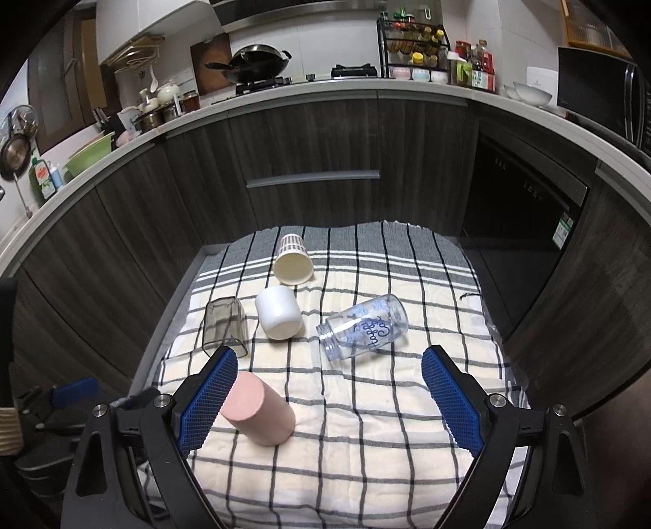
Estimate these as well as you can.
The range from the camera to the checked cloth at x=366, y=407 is 29.8 centimetres.
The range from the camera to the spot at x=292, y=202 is 108.3 centimetres.
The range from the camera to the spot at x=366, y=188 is 101.0 centimetres.
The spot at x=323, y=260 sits 51.2 centimetres from the camera.
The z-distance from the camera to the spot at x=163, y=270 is 98.0 centimetres.
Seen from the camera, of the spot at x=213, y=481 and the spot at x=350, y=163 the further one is the spot at x=350, y=163.
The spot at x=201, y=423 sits 7.1 centimetres from the camera.
